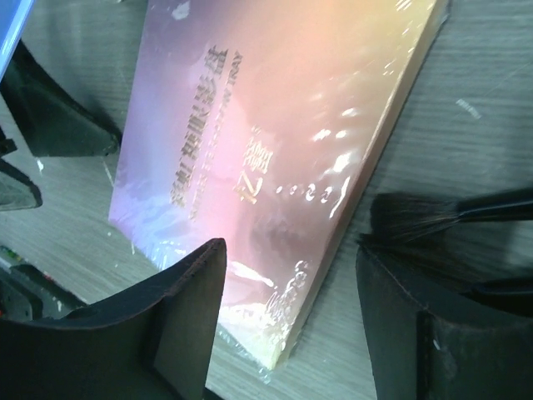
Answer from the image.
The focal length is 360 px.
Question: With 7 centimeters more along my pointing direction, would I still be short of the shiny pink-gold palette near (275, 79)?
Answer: Nope

